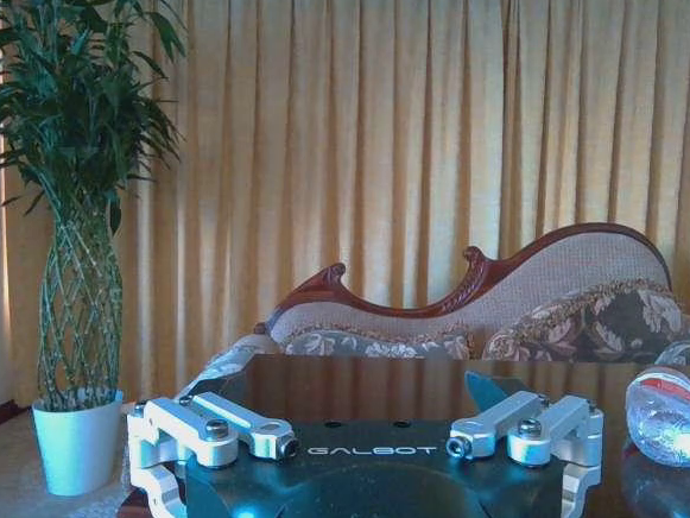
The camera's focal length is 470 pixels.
### Does this frame include the bottle? Yes or no?
Yes

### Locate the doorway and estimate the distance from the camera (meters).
I can't spot any doorway.

### Need depth of point x=365, y=276 from the camera. Measure in meters.
It's about 2.49 m away.

### From this vantage point, how far off is point x=206, y=345 (meters)?
Point x=206, y=345 sits about 2.51 m away.

